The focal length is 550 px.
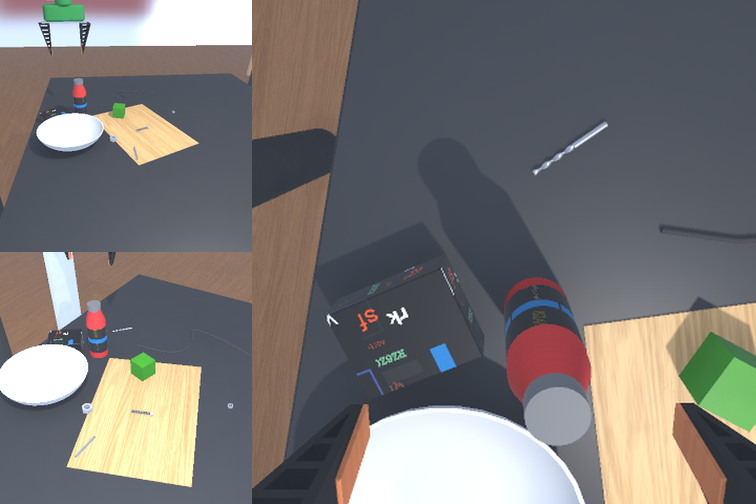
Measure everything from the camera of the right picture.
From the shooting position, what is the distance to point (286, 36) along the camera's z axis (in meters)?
1.012

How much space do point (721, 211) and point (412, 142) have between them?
203 mm

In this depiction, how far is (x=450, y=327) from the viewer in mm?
348

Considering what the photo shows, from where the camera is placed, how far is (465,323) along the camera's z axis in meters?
0.347

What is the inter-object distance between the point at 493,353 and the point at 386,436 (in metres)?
0.097

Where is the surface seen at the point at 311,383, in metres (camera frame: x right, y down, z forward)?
(-0.139, 0.096, 0.393)

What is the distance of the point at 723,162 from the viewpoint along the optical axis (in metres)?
0.356

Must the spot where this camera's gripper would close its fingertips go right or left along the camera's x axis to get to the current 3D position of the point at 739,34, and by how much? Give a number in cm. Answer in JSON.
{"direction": "right", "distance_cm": 13.4}

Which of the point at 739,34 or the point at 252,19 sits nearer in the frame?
the point at 739,34

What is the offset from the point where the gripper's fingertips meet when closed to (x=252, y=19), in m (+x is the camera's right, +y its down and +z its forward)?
(-0.473, -0.485, 0.835)

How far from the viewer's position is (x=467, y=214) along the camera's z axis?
36.2 cm

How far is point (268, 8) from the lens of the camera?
99.9 cm

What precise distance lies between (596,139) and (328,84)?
829 millimetres

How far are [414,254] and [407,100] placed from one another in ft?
0.327

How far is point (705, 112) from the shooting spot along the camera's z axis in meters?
0.347

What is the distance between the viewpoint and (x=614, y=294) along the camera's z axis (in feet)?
1.242

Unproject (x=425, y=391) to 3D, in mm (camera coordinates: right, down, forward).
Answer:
(-56, 101, 396)

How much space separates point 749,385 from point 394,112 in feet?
0.916

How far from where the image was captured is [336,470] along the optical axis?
0.135 meters

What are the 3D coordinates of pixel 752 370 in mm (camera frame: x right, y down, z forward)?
(153, 73, 351)

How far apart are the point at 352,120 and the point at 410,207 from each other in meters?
0.066
